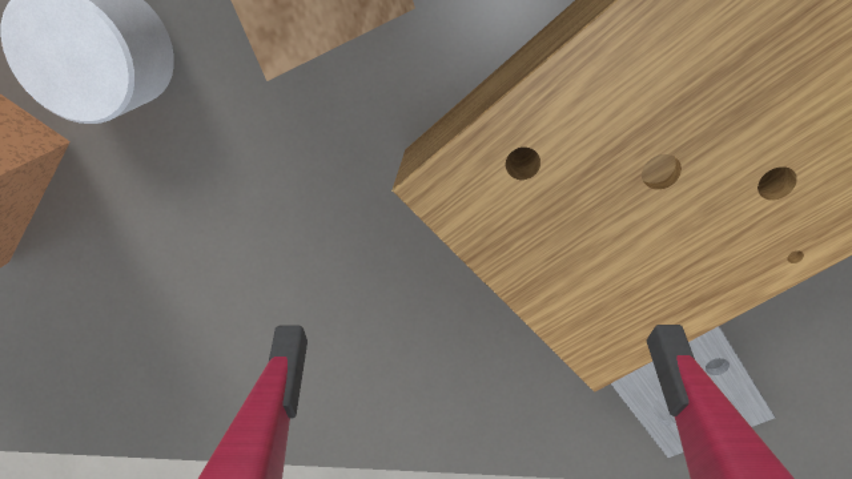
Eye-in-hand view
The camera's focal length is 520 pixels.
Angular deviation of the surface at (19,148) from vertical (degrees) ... 0
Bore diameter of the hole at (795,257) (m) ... 0.005
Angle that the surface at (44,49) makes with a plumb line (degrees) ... 90
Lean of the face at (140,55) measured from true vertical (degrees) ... 0
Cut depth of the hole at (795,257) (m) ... 0.004
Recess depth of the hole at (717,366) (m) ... 0.005
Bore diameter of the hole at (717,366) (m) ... 0.011
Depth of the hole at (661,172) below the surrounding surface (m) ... 0.006
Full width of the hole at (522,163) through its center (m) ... 0.012
